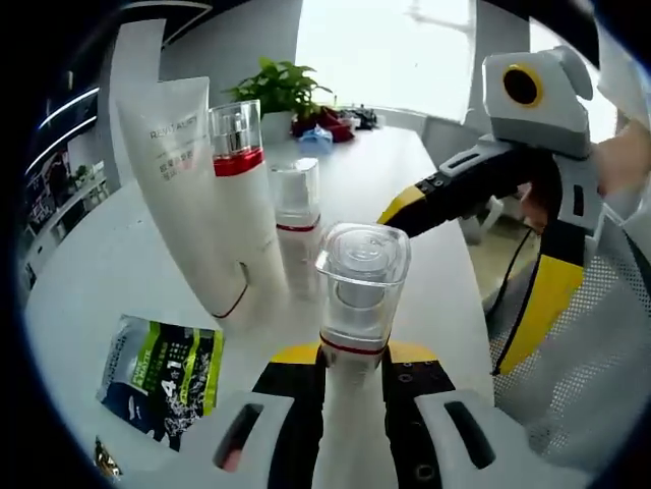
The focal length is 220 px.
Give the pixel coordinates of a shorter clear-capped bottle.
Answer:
(296, 214)

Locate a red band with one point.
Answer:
(352,349)

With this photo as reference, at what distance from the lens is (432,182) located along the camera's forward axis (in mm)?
135

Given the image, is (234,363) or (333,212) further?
(333,212)

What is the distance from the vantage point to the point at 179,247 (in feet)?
0.298

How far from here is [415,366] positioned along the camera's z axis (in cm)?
7.7

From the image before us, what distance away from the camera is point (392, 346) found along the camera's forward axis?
0.095m

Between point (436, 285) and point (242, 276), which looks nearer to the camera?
point (242, 276)

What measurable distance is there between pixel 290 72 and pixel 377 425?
36.52 inches

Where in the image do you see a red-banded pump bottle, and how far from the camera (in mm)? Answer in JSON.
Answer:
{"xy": [236, 143], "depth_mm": 116}

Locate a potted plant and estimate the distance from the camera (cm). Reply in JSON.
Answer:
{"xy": [280, 87], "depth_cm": 59.0}

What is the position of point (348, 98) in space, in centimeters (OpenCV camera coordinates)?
(1.1, -146.4, 169.6)

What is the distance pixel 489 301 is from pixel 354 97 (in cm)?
213.1

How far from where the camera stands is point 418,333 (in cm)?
17.2

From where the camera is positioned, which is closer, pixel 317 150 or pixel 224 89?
pixel 317 150

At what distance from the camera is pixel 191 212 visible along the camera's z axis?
9.0 centimetres

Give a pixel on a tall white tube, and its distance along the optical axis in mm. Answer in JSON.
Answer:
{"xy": [193, 194], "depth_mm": 89}

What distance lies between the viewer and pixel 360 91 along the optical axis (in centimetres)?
163.2

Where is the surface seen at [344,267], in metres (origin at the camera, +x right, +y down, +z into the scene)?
(-0.001, 0.005, 0.065)

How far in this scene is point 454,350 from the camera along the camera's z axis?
6.16 inches

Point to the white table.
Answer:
[92,265]

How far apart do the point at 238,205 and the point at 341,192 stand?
27.1cm

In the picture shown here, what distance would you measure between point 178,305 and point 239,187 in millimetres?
149
